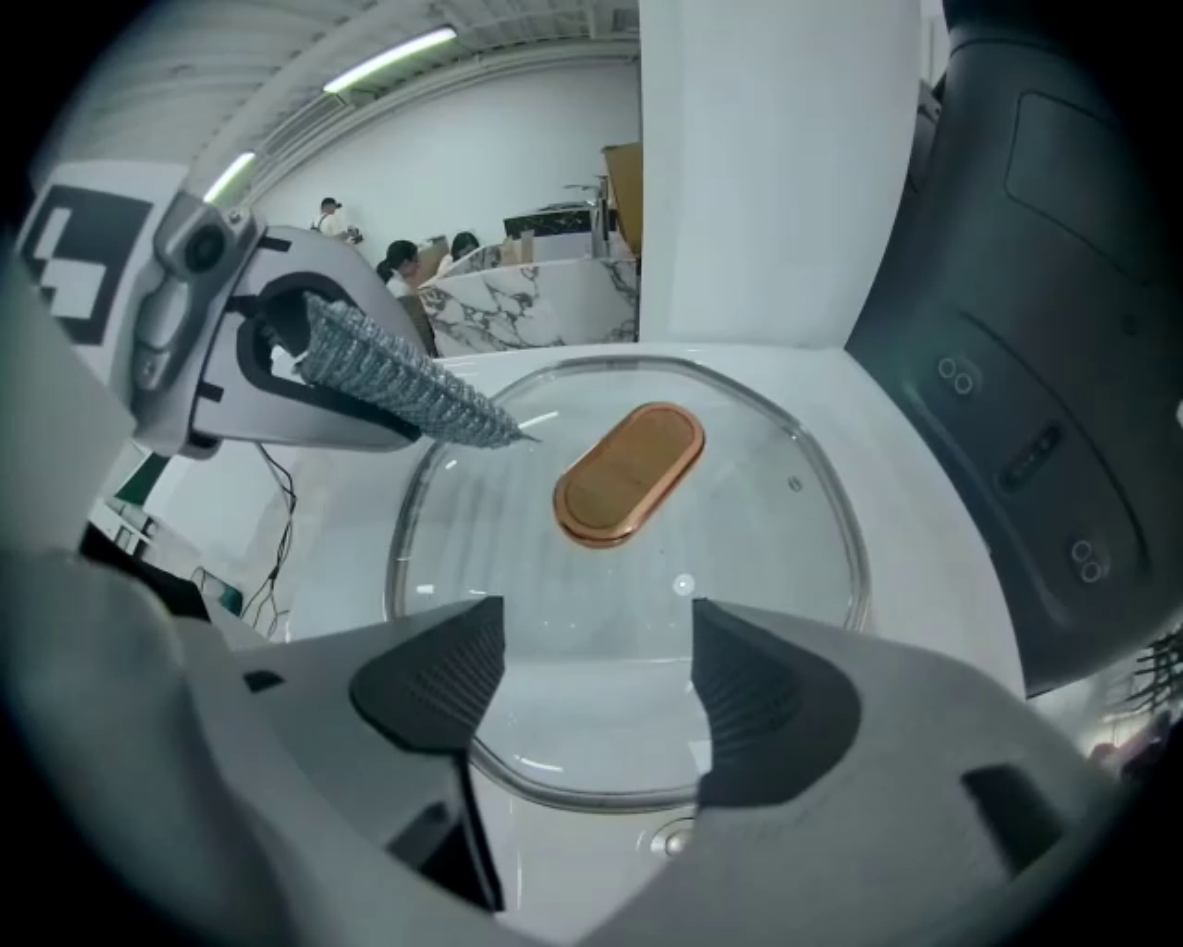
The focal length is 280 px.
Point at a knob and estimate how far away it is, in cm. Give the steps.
Pixel: (633, 472)
Opposite edges: (599, 443), (660, 504)
Span in pixels = √((660 − 599)² + (504 − 443)²) = 86 px
True span ≈ 3.4 cm
Depth = focal length × true span ÷ span in pixels = 280 × 3.4 ÷ 86 = 11.1 cm
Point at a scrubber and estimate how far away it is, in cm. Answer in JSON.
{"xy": [409, 389], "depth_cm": 7.7}
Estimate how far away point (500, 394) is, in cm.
23.1
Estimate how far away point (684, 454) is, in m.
0.109
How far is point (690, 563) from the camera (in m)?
0.182
